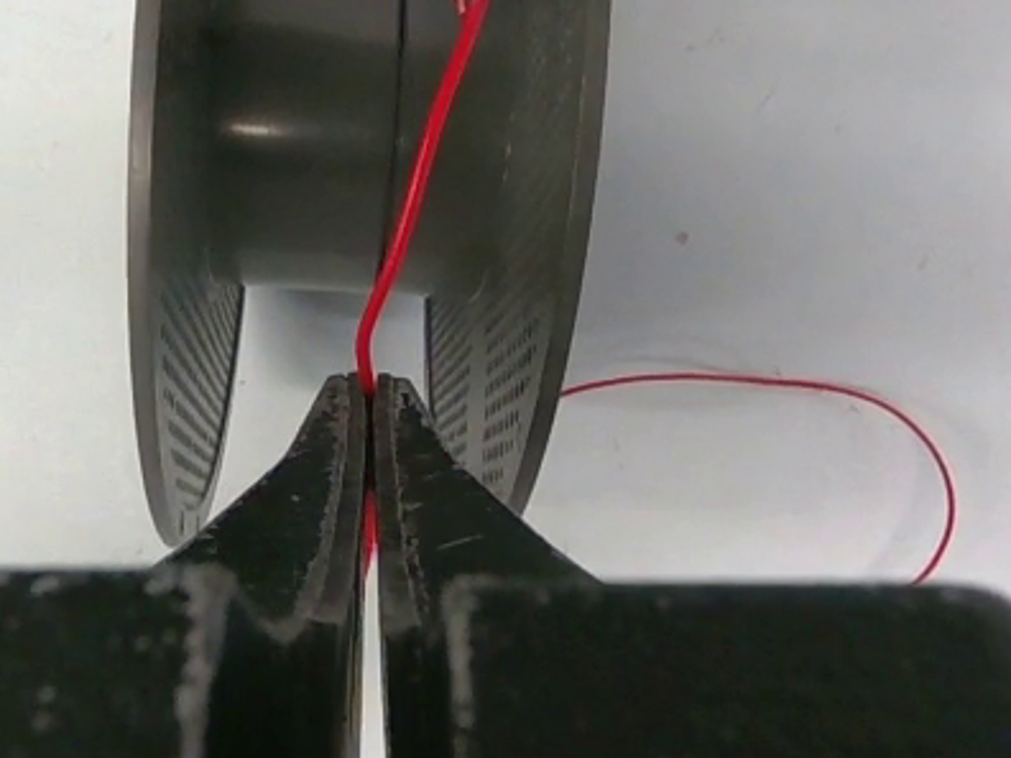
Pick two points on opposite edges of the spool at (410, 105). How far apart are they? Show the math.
Real size: about 6.8 cm
Opposite edges: (134, 98), (601, 110)
Apparent size = sqrt((601 - 134)^2 + (110 - 98)^2) = 467 px
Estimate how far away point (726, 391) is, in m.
0.346
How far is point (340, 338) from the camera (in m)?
0.338
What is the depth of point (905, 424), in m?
0.349
